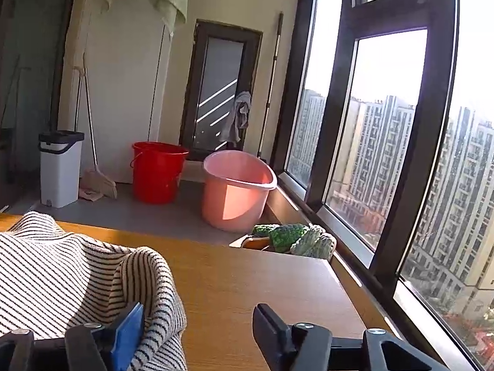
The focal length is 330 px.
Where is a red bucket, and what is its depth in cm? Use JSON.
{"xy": [159, 171], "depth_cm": 183.4}
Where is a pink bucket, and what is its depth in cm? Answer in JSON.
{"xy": [235, 192], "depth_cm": 161.8}
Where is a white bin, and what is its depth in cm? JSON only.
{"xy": [59, 167], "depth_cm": 156.4}
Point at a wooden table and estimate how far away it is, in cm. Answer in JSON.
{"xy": [260, 286], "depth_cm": 28.5}
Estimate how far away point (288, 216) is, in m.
1.65
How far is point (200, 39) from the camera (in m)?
1.85
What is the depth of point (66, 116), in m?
1.88
